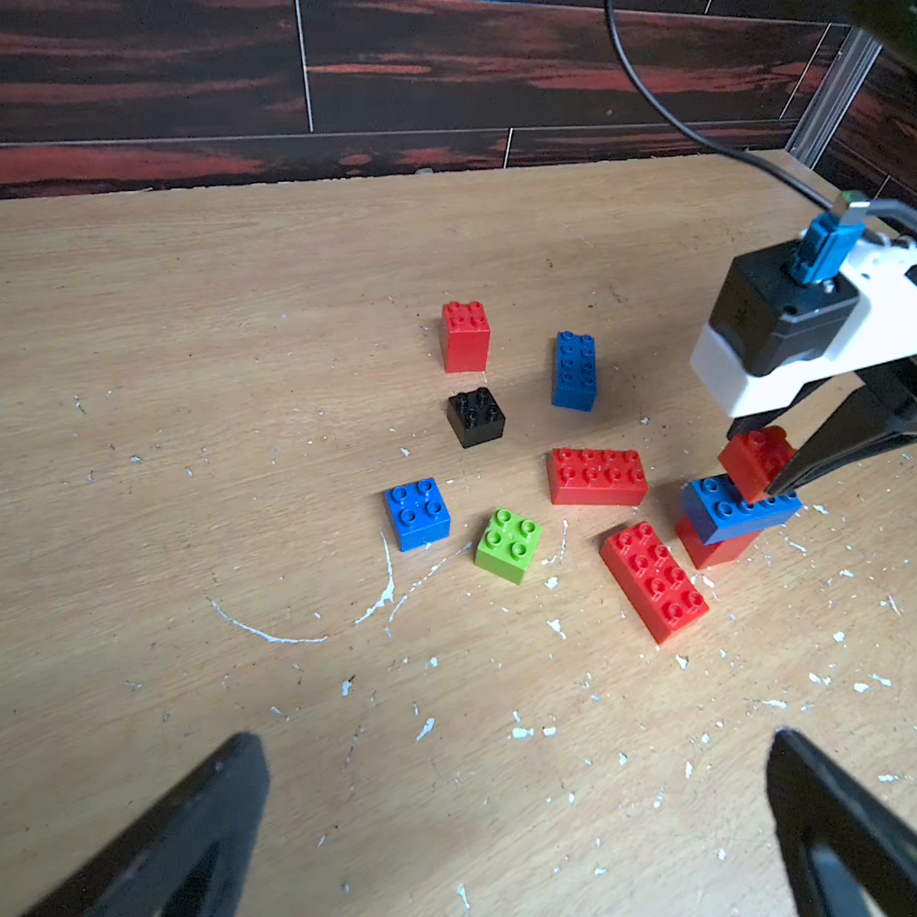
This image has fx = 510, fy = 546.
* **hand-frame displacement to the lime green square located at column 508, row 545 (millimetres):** right 4, down 92, forward 190
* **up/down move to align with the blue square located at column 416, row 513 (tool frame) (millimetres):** down 77
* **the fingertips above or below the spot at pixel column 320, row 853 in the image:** above
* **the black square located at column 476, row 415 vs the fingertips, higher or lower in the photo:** higher
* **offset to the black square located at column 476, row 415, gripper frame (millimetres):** left 17, down 47, forward 270
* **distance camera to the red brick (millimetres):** 321
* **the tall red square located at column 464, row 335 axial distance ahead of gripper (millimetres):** 317
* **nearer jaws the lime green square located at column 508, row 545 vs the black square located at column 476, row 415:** lime green square
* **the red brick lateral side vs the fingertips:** right
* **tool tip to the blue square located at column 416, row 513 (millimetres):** 220
